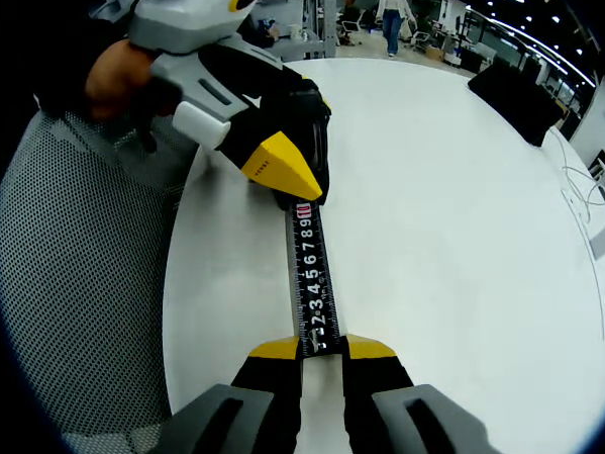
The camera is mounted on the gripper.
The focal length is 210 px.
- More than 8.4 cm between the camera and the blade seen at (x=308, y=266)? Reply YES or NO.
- YES
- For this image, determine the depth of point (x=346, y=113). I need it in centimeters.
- Estimated at 24.4 cm.
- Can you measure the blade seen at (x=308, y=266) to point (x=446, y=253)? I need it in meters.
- Looks like 0.110 m.
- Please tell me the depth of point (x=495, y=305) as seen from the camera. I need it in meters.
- I'd say 0.111 m.
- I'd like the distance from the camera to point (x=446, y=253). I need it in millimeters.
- Point (x=446, y=253) sits about 141 mm away.
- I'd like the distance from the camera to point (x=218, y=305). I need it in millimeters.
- 140 mm from the camera.
